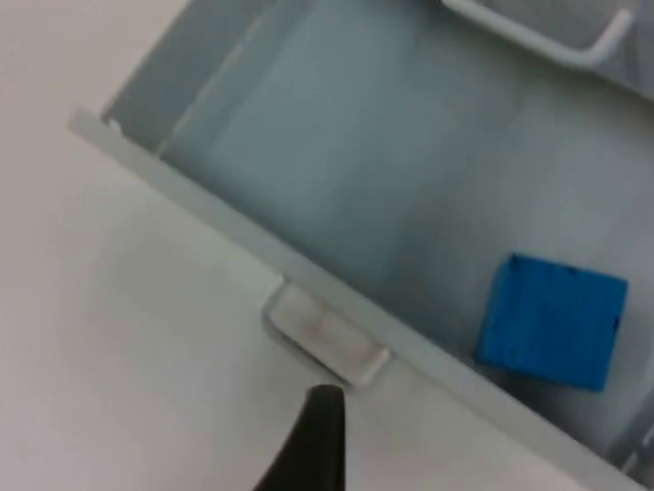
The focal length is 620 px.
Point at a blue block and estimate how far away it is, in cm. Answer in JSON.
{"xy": [551, 323], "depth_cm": 28.3}
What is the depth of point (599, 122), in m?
0.322
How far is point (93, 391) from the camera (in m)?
0.331
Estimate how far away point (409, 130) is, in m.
0.352
